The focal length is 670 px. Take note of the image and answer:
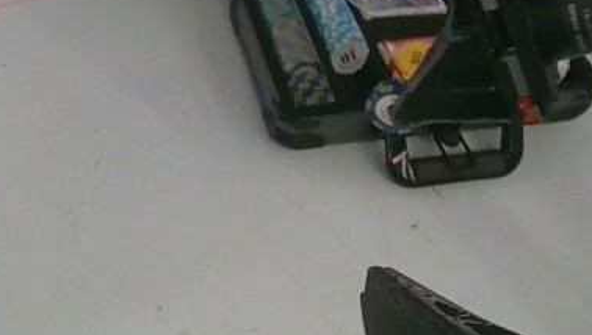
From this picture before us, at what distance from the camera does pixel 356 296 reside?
0.575 meters

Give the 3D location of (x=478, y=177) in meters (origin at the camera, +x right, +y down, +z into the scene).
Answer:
(0.166, 0.011, 0.669)

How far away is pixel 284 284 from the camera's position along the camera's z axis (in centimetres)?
56.7

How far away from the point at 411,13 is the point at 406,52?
2.82 inches

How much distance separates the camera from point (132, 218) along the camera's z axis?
0.576 meters

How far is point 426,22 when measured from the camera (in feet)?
2.397

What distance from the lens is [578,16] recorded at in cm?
37.8

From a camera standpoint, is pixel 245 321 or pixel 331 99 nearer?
pixel 245 321

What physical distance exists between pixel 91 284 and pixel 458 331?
1.532ft

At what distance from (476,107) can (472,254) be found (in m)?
0.217

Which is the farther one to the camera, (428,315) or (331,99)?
(331,99)

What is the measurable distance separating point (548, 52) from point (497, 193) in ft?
0.989

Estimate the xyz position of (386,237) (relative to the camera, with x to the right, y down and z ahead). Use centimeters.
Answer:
(7.7, 6.3, 61.9)

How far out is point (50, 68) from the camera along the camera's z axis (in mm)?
667

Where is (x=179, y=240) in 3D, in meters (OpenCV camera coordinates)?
(-0.101, 0.063, 0.573)

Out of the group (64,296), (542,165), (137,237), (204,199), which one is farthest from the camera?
(542,165)

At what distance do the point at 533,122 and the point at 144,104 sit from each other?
392 mm

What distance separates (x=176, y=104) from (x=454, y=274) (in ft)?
0.999

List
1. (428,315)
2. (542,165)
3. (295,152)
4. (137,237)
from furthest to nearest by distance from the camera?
1. (542,165)
2. (295,152)
3. (137,237)
4. (428,315)

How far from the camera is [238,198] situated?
0.613 m

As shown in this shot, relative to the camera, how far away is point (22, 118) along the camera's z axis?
61.9 cm

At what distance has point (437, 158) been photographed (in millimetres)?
658

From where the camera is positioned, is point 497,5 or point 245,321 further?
point 245,321
